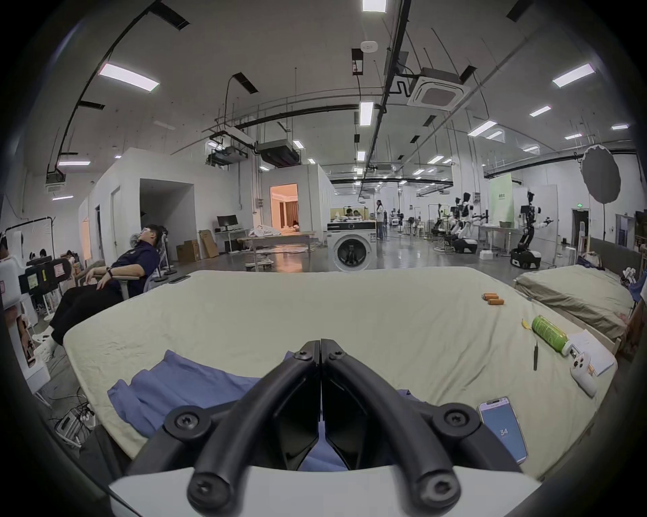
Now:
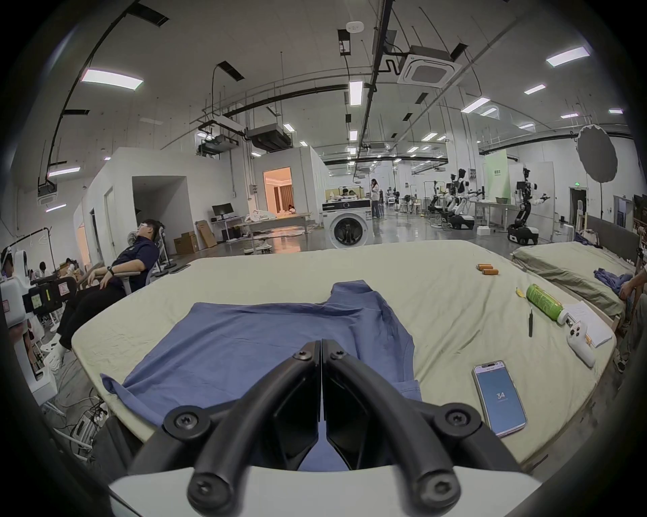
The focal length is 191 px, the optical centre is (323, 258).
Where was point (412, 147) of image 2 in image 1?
[418, 169]
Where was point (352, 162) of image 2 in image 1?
[358, 181]
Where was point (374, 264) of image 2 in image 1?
[379, 291]
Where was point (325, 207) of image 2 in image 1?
[329, 227]
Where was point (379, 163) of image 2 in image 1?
[384, 184]
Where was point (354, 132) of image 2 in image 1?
[362, 153]
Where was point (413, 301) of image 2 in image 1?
[419, 333]
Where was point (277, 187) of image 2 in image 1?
[283, 202]
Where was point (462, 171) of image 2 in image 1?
[467, 194]
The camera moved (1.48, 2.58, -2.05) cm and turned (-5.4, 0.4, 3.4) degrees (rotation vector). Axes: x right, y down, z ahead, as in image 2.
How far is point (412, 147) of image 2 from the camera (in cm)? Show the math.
In image 1: (418, 169)
Lens distortion: too large to triangulate
Depth ≈ 704.5 cm
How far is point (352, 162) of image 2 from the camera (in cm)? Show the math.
In image 1: (358, 181)
Lens distortion: too large to triangulate
Depth ≈ 760.8 cm
